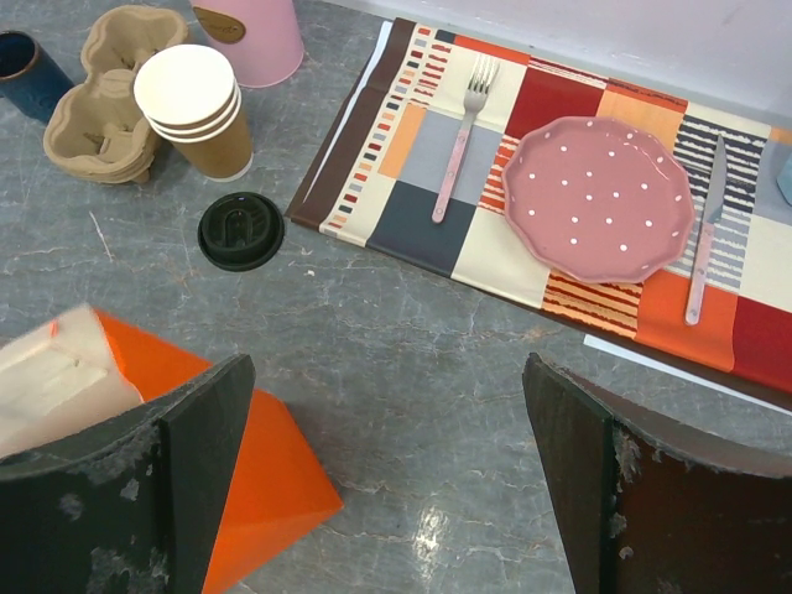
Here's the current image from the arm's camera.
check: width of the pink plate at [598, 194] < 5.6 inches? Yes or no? no
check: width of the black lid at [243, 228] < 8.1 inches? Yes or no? yes
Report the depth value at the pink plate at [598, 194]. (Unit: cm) Roughly 51.0 centimeters.
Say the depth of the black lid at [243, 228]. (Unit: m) Roughly 0.496 meters from the viewpoint.
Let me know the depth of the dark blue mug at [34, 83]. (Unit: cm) The depth is 49.9 centimeters.
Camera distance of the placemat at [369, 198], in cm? Looks like 52.1 centimeters.
